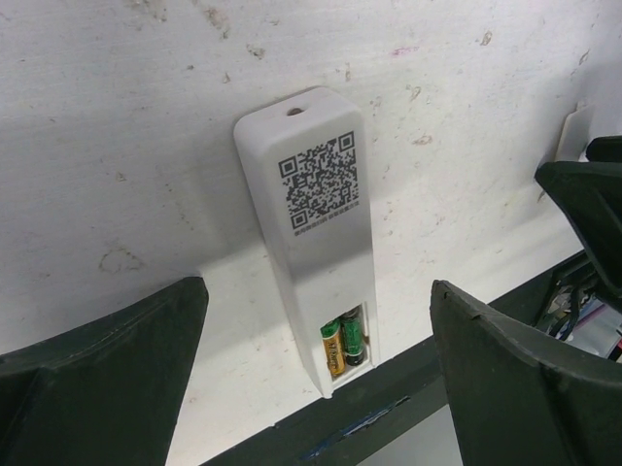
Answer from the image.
Which one is more distant from the lens: the spot at pixel (431, 72) or the spot at pixel (617, 121)?

the spot at pixel (617, 121)

What distance separates the remote at (310, 194) from the camera, in m? Round it.

0.13 m

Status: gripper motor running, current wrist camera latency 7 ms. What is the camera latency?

The wrist camera latency is 7 ms.

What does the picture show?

It shows a white device with its battery compartment open, lying on a marked white surface between dark gripper fingers.

Which one is closer to the lens, the spot at pixel (314, 339) or the spot at pixel (90, 38), in this image?

the spot at pixel (90, 38)

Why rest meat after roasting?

Resting lets the juices settle back through the meat, so less runs out when it is cut.

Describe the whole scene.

A white plastic device with a QR code and an open compartment lies on a scuffed, pale surface. Dark gripper fingers show at the lower left and lower right, and another black object is at the right edge. Beyond the edge of the surface, the background is dark and cluttered.

Checking: how far is the spot at pixel (111, 415) from my camera right now, in m? Round it.

0.09 m

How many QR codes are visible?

Just one.

